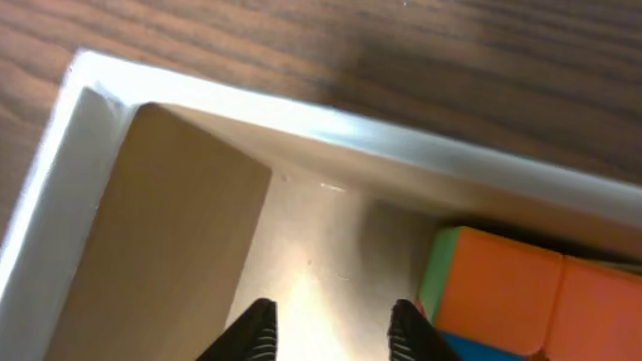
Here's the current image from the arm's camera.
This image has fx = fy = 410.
please estimate depth for the spot at pixel column 186, row 147
Approximately 9.3 cm.
Which sits closer to the camera, the spot at pixel column 223, row 274 or the spot at pixel column 80, row 57, in this frame?
The spot at pixel column 223, row 274.
Camera distance of the spot at pixel column 200, row 88?
Approximately 6.7 cm.
Which has the larger depth value, the spot at pixel column 450, row 224 or the spot at pixel column 137, row 274?
The spot at pixel column 450, row 224.
